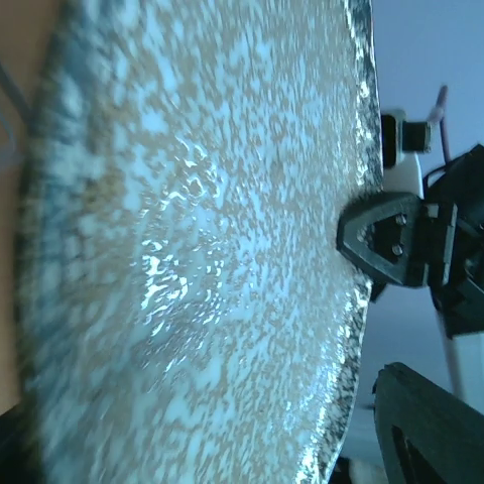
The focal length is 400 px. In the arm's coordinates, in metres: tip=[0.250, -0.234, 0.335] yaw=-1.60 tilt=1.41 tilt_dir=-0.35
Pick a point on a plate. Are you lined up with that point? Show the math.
Plate: pixel (200, 253)
Going straight down, the gripper lands at: (181, 400)
Offset right in the image ≈ -0.016 m (measured in the arm's xy plane; from this camera angle, the point appears right of the landing spot)
Offset up in the image ≈ 0.033 m
Image right, in the arm's axes = (cos(yaw), sin(yaw)) = (cos(-1.60), sin(-1.60)) = (-0.029, -1.000)
Image up, in the arm's axes = (-sin(yaw), cos(yaw)) = (1.000, -0.029)
Move = offset right × image right + offset up × image up = -0.016 × (-0.029, -1.000) + 0.033 × (1.000, -0.029) = (0.033, 0.015) m
New position = tip + move = (0.250, -0.234) + (0.033, 0.015) = (0.283, -0.219) m
Distance to move = √(0.033² + 0.015²) = 0.036 m
Lined up (within 0.02 m)? 0.036 ≥ 0.02, so no
